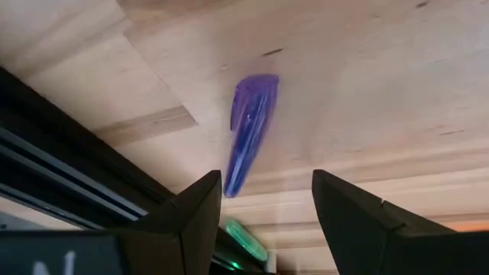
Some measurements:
the green marker separation from fingertips: 10 centimeters
